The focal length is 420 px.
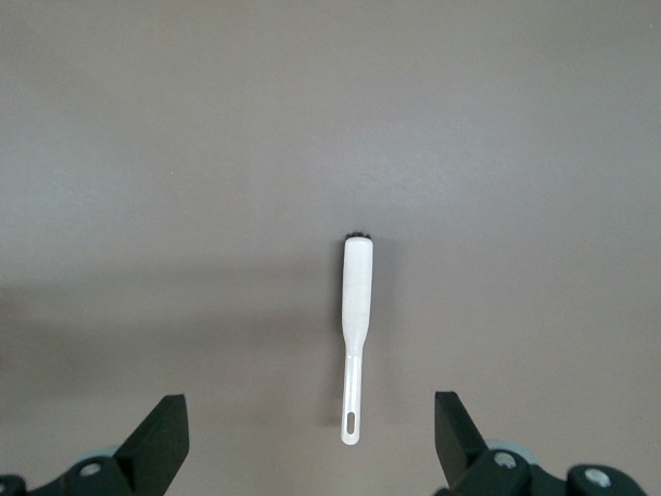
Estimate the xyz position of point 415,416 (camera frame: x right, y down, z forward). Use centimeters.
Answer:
(12.8, 25.5, 63.1)

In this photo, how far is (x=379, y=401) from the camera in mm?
631

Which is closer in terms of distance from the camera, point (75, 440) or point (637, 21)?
point (637, 21)

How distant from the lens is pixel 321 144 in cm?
59.6

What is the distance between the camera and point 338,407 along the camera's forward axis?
0.633 m

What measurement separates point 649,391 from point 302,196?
59.6 cm

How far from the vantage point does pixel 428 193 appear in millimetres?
599

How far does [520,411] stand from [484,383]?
72 mm

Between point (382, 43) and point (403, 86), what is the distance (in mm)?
65

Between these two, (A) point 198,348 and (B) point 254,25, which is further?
(A) point 198,348

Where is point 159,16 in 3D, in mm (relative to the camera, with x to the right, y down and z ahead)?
(-239, -322, 583)

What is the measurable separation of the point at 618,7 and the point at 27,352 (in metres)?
0.987

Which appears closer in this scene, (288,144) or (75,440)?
(288,144)

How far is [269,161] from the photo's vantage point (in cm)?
60.0

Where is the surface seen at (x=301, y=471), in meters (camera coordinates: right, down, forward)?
(-0.045, 0.344, 0.644)

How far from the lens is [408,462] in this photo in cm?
63.9

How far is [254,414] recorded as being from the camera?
637mm

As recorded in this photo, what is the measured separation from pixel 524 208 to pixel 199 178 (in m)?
0.470

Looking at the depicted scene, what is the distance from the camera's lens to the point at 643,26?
0.569m

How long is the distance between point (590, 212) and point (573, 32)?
0.253 metres

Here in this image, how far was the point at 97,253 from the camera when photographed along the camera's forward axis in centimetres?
62.0
